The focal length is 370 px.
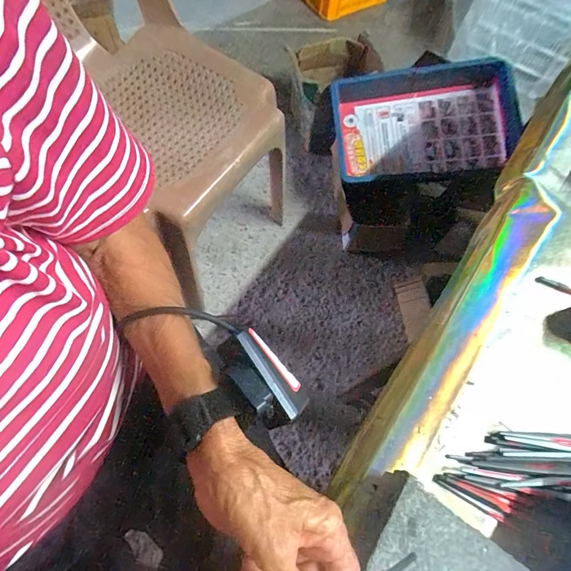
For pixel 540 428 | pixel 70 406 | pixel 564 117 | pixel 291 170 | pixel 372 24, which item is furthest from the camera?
pixel 372 24

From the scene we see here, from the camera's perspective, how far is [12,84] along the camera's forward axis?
0.526ft

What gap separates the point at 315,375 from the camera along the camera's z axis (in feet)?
2.902

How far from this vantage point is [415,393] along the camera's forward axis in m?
0.361

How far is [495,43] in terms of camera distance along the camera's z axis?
3.911 feet

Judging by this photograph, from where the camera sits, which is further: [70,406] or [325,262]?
[325,262]

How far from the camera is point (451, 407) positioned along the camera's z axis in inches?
13.53

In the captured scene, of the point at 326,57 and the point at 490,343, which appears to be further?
the point at 326,57

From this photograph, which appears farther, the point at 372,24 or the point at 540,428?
the point at 372,24

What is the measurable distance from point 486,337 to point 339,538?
249 millimetres

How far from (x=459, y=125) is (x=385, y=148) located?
0.173m

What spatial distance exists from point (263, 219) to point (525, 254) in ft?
2.327

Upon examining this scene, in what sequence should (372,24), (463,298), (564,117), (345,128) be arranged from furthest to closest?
(372,24) > (345,128) > (564,117) > (463,298)

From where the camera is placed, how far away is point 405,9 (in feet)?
4.606

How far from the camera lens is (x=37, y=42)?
6.60 inches

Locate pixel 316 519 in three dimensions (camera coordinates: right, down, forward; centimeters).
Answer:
(1.7, 13.2, 20.9)

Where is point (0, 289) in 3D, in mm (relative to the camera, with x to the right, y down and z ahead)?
(-146, 2, 190)

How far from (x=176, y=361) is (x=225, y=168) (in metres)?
0.421

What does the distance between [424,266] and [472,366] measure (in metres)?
0.532

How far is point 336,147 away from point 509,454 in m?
0.852

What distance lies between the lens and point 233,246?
991 millimetres

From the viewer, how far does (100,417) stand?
0.883 feet

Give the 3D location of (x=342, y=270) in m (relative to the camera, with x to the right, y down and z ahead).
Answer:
(0.153, -0.039, 0.988)
